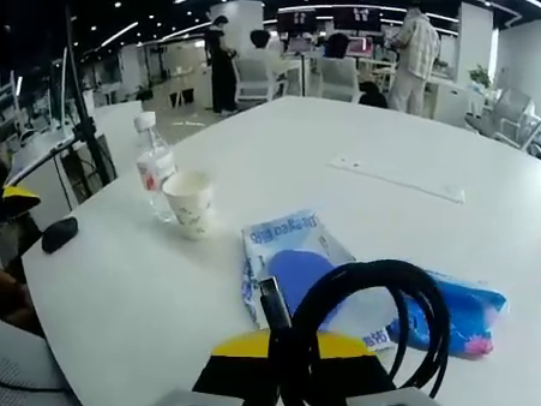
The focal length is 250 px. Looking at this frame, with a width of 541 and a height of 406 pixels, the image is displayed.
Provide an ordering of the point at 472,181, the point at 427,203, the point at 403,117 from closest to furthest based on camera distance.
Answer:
the point at 427,203
the point at 472,181
the point at 403,117

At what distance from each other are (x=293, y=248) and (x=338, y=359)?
0.24 metres

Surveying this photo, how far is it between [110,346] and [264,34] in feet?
10.43

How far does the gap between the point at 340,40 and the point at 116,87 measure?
4.95 meters

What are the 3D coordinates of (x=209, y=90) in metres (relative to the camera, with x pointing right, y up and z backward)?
(-1.081, 1.948, -4.011)

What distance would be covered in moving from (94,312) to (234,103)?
11.236 feet

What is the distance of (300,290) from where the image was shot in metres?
0.26

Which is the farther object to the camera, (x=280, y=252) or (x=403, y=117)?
(x=403, y=117)

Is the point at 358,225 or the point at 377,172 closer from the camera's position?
the point at 358,225

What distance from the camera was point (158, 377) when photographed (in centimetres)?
19.0

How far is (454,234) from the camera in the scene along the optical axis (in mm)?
314

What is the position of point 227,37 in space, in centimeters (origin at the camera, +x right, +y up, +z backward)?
(-62.4, 223.0, -286.6)

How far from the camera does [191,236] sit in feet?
1.16

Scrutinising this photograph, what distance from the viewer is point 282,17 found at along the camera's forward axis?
292.3 centimetres

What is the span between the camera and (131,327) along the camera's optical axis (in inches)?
9.40

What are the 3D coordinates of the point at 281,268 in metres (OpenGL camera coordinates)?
(0.012, -0.075, -0.285)

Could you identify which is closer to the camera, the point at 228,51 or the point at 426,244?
the point at 426,244

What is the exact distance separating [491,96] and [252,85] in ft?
9.51

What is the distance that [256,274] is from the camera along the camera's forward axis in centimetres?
28.6

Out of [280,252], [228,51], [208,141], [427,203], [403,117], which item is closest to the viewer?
[280,252]

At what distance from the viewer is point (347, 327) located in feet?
0.71

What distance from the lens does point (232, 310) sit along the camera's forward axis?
0.26 meters

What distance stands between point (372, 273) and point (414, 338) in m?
0.16
